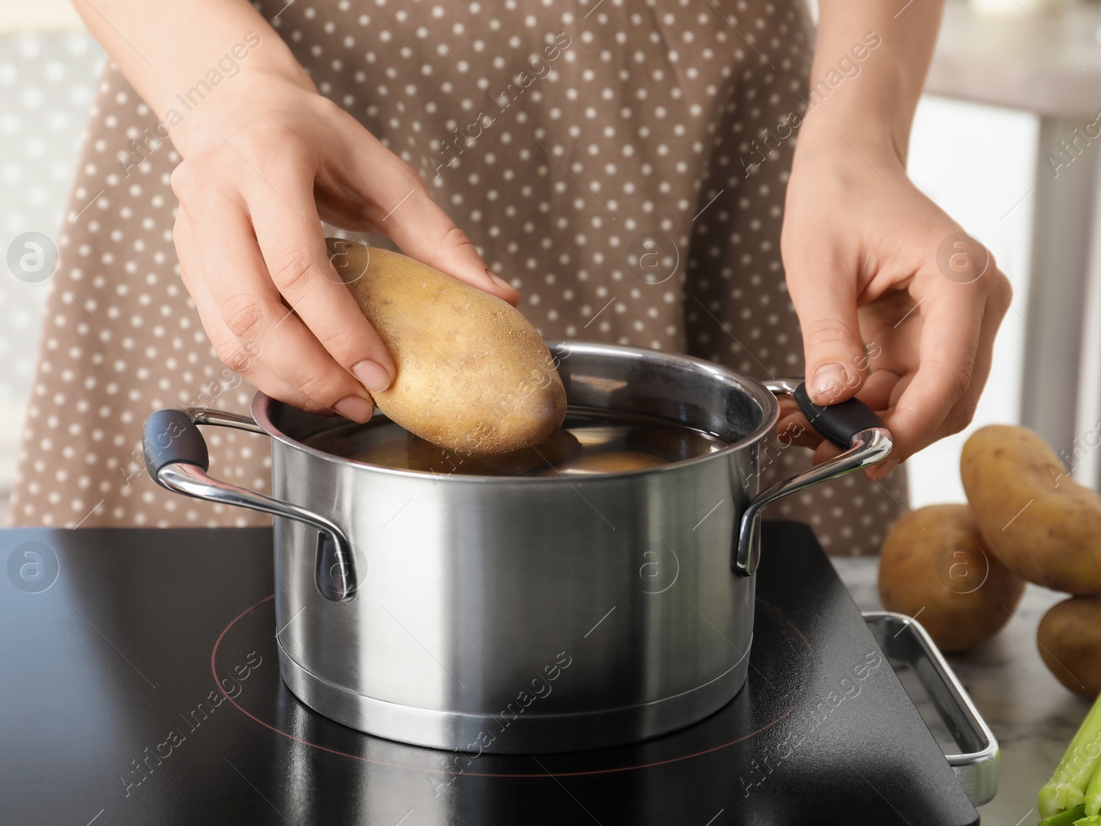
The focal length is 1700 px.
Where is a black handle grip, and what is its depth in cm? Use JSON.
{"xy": [838, 417], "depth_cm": 66.1}
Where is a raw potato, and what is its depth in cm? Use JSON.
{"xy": [454, 354], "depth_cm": 65.8}
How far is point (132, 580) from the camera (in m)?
0.748
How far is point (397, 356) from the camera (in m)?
0.668
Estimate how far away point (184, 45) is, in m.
0.784
